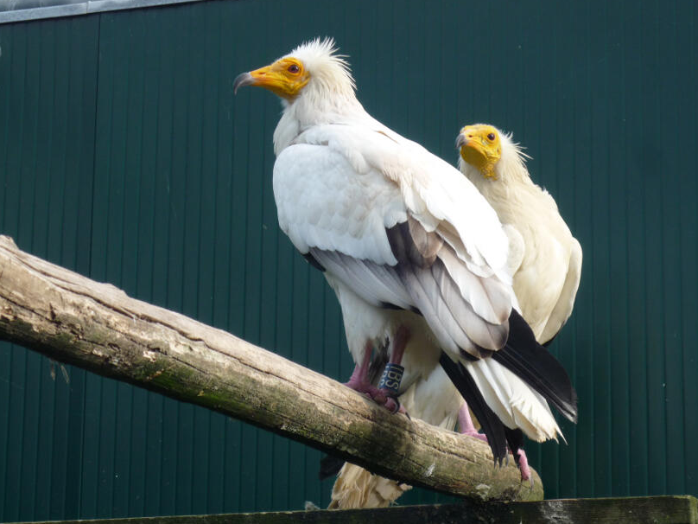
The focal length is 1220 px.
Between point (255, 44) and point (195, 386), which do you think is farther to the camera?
point (255, 44)

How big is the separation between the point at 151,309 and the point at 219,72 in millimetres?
4322

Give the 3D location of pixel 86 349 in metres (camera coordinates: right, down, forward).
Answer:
(-0.57, 0.19, 2.68)

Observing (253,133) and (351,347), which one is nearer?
(351,347)

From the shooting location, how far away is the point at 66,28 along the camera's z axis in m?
7.34

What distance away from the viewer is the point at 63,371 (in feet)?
22.2

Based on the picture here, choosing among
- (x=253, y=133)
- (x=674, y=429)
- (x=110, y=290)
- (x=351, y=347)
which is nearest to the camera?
(x=110, y=290)

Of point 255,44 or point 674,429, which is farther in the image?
point 255,44

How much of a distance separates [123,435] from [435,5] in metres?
2.91

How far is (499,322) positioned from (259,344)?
306 centimetres

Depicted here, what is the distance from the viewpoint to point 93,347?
2689 millimetres

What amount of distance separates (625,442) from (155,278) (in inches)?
108

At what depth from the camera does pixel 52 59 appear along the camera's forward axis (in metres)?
7.31

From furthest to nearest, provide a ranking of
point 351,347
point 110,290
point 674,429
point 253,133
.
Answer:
1. point 253,133
2. point 674,429
3. point 351,347
4. point 110,290

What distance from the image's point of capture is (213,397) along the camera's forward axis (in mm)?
3080

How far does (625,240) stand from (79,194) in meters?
3.12

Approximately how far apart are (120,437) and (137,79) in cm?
207

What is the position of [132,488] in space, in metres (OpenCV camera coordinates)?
(-1.17, 1.22, 6.60)

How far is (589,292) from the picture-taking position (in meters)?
6.09

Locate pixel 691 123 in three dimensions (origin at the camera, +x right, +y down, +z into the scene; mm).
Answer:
(1724, -698, 6100)

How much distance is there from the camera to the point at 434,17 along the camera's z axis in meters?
6.69

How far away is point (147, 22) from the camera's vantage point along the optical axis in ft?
23.6

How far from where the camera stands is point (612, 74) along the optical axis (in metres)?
6.30
